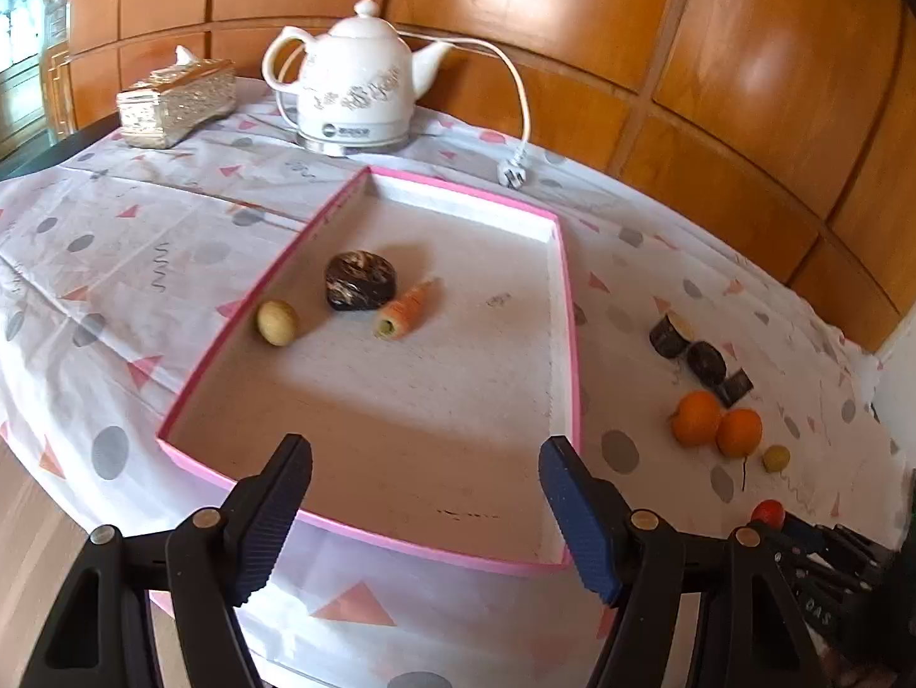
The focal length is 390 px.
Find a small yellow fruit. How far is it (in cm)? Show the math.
Pixel: (278, 323)
Edges: (275, 300), (275, 346)
Apparent size = 346 - 300 = 46 px
True size ≈ 2.5 cm
Depth = focal length · true size / apparent size = 390 · 2.5 / 46 = 21.2 cm
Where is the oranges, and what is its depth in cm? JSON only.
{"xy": [697, 418], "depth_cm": 20.7}
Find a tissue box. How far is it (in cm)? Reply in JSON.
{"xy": [176, 96], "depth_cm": 36.9}
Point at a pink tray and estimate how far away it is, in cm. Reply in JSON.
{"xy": [567, 340], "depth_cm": 22.6}
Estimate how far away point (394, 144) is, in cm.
43.9
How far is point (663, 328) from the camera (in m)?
0.280
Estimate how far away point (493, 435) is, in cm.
20.1
